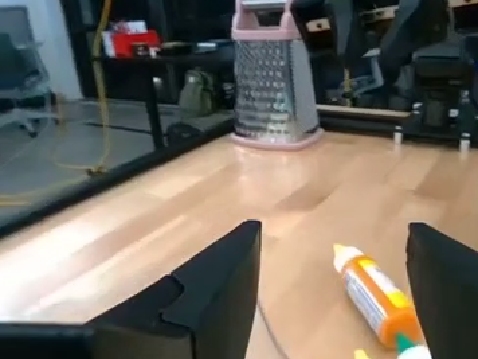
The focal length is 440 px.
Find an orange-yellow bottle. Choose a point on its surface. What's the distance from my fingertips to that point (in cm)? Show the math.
Where the fingertips would meet: pixel (331, 240), depth ≈ 11.0 cm
Orange-yellow bottle: pixel (384, 305), depth ≈ 30.9 cm
Ahead = object depth − fingertip depth = 30.9 − 11.0 = 19.9 cm
Right of the fingertips ≈ 5.6 cm
Down from the fingertips ≈ 8.2 cm
Distance = √(ahead² + right² + down²) = √(19.9² + 5.6² + 8.2²) = 22.2 cm
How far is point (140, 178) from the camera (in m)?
0.646
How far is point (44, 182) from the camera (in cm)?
283.7
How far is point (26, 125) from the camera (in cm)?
394.2
